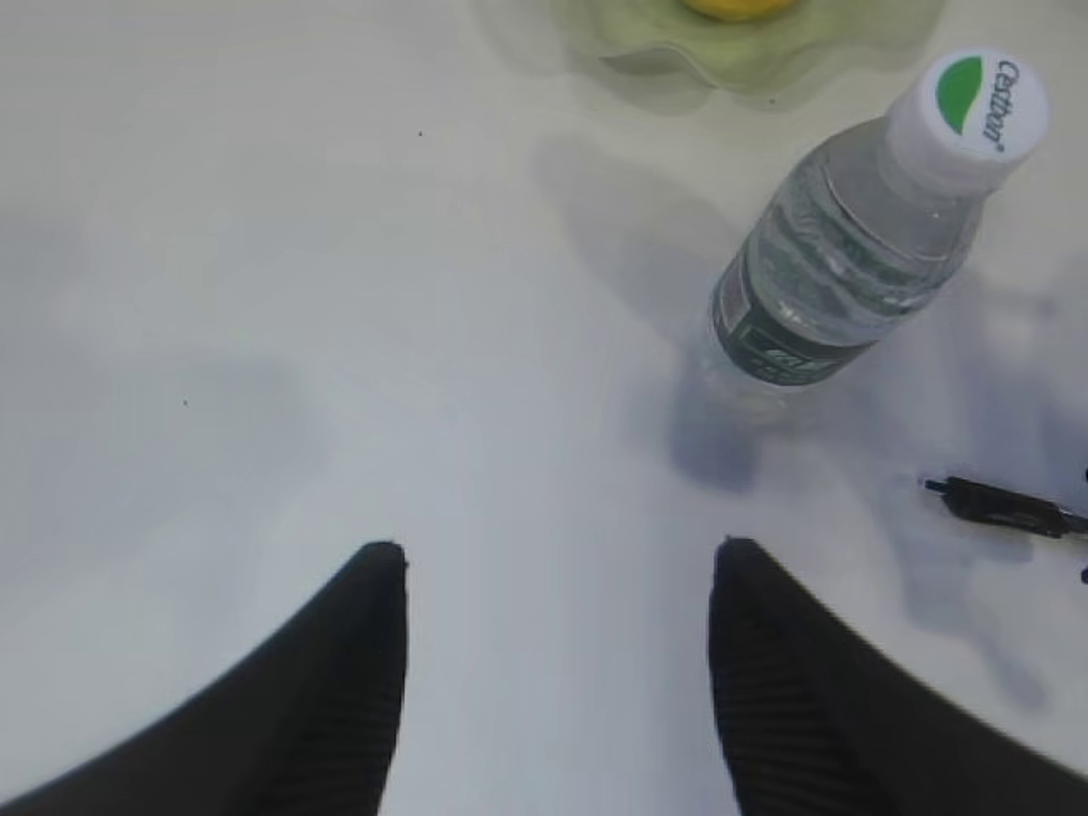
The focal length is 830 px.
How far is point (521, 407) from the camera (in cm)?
34.6
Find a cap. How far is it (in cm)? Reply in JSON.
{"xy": [969, 123], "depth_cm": 19.1}
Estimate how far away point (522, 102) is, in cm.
38.5
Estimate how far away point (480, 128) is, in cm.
38.0
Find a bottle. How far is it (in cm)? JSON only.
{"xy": [871, 225], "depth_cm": 22.8}
